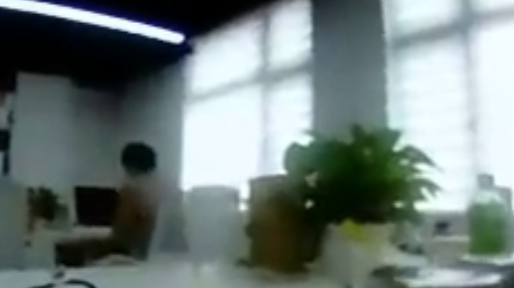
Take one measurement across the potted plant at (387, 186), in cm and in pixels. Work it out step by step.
Real size ≈ 31.4 cm
Opposite edges: (308, 219), (432, 169)
Size in pixels = √((432 - 308)² + (219 - 169)²) = 134 px
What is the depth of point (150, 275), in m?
1.046
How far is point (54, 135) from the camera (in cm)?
507.2
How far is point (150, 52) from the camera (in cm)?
528.9
